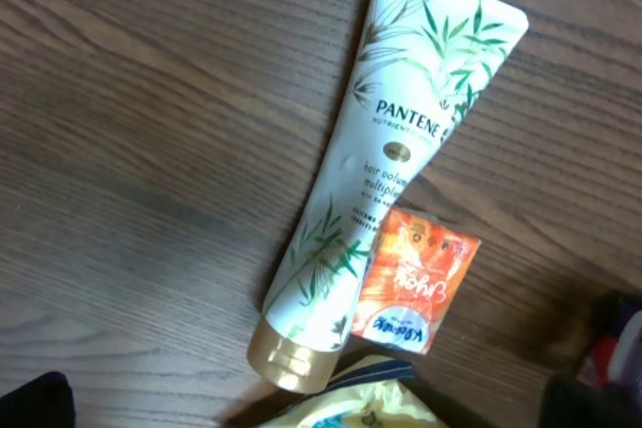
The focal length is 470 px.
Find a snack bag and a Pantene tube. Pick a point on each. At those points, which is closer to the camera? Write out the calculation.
Snack bag: at (426, 254), depth ≈ 24.4 cm
Pantene tube: at (442, 32), depth ≈ 20.8 cm
Compare the depths: 20.8 < 24.4
Closer to the camera: Pantene tube
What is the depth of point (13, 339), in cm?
27.2
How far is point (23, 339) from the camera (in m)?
0.273
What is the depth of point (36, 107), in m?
0.230
